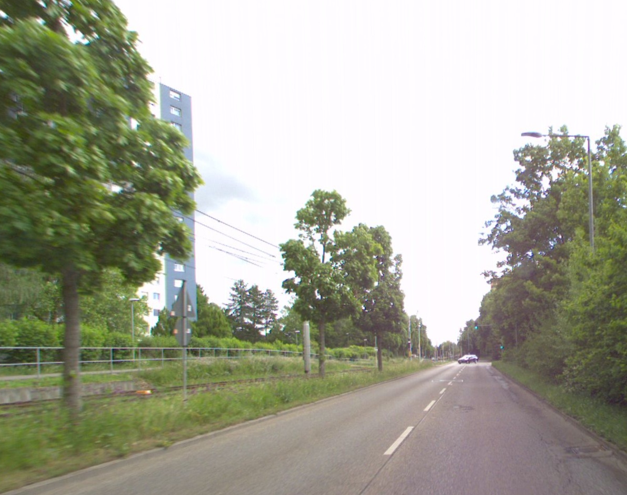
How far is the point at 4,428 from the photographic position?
28.3 ft

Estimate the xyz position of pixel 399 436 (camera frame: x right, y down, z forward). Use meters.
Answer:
(1.54, 3.44, 9.12)

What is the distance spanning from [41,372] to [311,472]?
24245 mm

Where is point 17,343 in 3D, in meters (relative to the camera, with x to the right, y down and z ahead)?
(-12.17, 4.45, 26.39)

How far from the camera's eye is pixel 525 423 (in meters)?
9.92

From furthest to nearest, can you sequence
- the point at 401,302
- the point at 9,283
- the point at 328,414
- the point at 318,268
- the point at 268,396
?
the point at 9,283 > the point at 401,302 > the point at 318,268 > the point at 268,396 > the point at 328,414

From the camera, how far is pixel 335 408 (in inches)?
578

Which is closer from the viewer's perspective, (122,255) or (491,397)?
(122,255)

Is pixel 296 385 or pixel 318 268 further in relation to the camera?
pixel 318 268

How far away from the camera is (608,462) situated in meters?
5.75

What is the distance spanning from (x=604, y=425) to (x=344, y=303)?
1452 centimetres

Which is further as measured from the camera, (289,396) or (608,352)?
(289,396)

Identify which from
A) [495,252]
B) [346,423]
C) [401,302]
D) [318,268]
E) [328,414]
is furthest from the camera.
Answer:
[401,302]

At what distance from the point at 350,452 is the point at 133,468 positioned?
296cm

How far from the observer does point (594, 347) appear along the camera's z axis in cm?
986

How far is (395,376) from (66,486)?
2839 centimetres

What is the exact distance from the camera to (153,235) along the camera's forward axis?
31.2 ft

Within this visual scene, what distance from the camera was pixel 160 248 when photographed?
33.9 feet

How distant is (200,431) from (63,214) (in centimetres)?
418

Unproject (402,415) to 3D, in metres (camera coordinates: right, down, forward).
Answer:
(2.12, 4.07, 12.21)

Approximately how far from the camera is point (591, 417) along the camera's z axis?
8.23 metres

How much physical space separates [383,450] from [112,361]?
27445mm

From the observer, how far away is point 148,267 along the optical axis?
9.99 m
